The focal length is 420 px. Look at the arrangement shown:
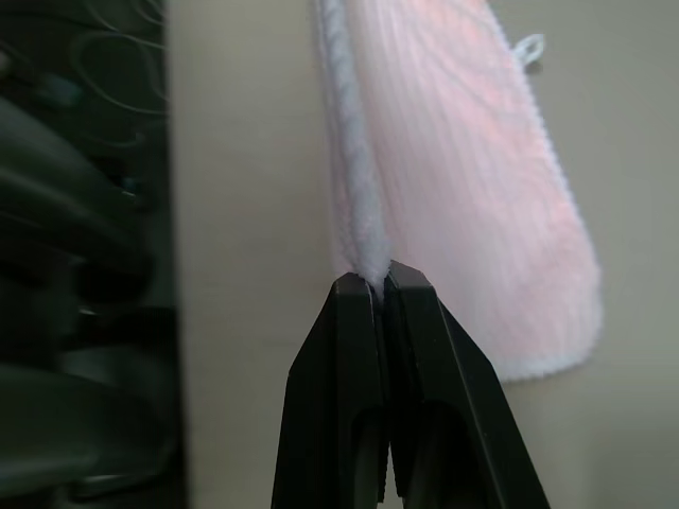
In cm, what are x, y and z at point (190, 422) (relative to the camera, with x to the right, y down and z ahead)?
(-5.1, 6.0, 14.8)

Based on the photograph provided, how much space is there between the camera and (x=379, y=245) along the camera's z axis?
87 millimetres

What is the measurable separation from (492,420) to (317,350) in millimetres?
28

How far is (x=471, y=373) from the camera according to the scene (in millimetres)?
64

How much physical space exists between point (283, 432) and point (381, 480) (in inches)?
0.69

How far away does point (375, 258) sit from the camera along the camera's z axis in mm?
85

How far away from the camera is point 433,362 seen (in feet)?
0.207

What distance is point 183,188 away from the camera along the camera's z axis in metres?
0.207

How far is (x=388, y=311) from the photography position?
76 mm

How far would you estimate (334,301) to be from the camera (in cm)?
7.4

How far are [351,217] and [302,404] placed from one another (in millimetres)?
42

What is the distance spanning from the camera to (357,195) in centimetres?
9.1

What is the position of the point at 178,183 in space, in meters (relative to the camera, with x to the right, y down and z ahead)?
(-0.077, -0.035, 0.208)

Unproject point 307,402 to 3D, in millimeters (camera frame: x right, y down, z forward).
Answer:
(-4, 22, 61)

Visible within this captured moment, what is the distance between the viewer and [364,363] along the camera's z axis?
63 mm
